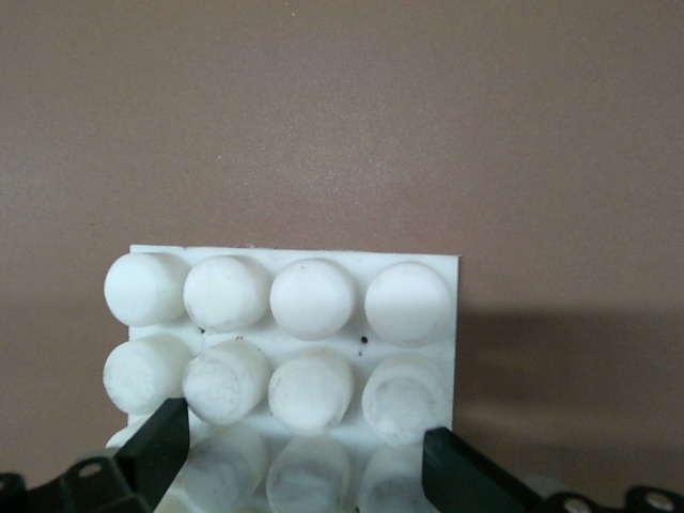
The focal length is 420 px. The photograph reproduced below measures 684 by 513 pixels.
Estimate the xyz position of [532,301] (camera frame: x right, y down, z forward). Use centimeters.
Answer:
(6.5, 1.5, 14.3)

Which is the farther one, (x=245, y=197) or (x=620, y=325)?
(x=245, y=197)

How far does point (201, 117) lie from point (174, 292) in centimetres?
7.2

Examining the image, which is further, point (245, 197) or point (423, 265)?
point (245, 197)

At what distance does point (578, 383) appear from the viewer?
140mm

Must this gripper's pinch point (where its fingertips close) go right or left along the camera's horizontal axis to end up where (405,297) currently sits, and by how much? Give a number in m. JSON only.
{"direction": "right", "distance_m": 0.030}

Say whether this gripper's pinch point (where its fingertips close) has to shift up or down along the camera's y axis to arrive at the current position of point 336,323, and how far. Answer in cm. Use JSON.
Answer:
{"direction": "up", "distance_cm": 3.8}

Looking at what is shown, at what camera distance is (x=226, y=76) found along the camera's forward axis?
16.5 cm

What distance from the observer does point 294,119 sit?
0.159 m

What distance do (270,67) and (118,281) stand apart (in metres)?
0.099

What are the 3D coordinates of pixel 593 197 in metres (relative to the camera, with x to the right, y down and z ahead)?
(0.084, -0.021, 0.139)

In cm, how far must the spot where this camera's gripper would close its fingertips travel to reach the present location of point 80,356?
10.7

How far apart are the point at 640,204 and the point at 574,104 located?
0.040 m

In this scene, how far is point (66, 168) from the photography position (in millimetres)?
180

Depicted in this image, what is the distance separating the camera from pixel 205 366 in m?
0.141

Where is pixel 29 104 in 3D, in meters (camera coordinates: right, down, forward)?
(-0.141, -0.069, 0.183)

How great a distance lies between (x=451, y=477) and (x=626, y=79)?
13.9cm

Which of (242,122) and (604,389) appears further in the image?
(242,122)

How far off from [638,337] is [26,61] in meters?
0.270

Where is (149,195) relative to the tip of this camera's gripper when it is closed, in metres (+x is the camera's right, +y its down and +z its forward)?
(-0.071, -0.086, 0.008)

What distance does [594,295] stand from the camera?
0.139 meters

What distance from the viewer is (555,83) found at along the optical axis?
0.141 metres

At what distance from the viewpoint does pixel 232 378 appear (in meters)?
0.139

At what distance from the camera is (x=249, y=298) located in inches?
5.65

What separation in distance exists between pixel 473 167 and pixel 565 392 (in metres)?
0.084
